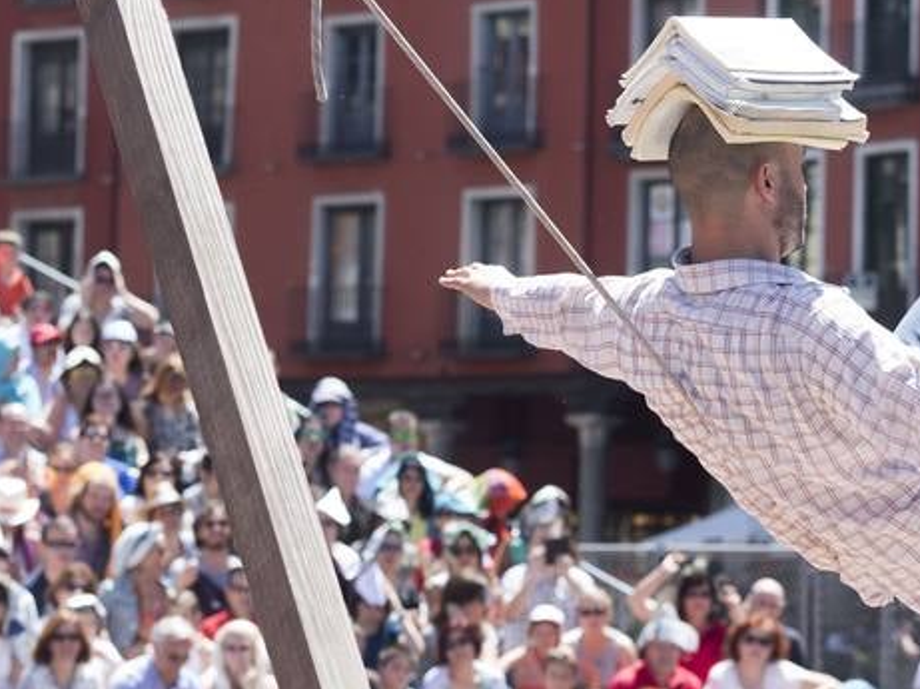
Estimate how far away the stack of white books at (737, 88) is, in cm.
576.2
